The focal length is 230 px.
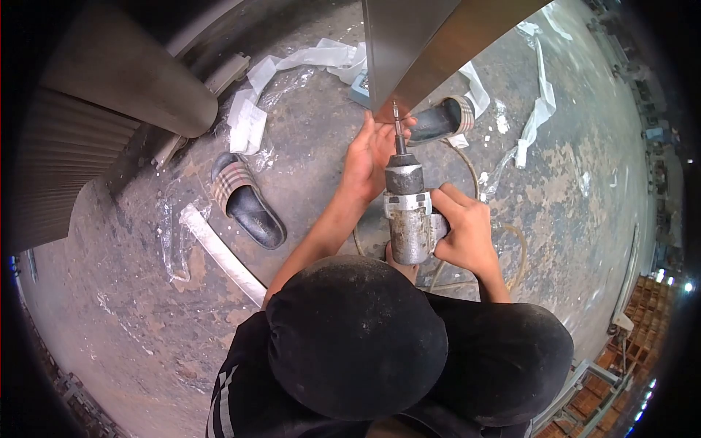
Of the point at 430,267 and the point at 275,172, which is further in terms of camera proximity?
the point at 430,267

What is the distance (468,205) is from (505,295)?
0.571 feet

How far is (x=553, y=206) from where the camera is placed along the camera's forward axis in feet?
2.192

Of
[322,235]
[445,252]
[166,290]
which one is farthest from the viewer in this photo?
[166,290]

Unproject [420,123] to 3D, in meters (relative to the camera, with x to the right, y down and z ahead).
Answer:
(0.158, -0.241, 0.503)

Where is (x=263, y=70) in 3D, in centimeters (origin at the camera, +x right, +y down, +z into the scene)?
(-22.2, -36.1, 41.6)

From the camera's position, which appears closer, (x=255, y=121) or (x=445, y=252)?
(x=445, y=252)

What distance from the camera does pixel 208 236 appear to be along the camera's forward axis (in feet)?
1.590

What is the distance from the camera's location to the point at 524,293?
0.694m

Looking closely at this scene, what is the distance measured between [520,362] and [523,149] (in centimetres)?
71.0

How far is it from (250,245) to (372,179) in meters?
0.374

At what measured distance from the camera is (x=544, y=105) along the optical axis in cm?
59.8

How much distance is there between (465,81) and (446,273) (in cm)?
60.6

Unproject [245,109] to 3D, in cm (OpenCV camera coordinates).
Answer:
(-24.9, -25.2, 41.7)

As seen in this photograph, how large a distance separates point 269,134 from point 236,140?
0.083 m

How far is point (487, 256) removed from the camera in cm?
25.5

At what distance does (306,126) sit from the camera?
0.501 m

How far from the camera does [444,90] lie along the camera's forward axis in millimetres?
535

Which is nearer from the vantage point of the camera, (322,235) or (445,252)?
(445,252)

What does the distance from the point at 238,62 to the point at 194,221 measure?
1.354ft

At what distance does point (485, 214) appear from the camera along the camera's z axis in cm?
25.6

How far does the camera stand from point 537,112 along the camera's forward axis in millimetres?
594

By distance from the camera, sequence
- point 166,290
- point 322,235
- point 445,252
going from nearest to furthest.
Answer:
point 445,252 < point 322,235 < point 166,290
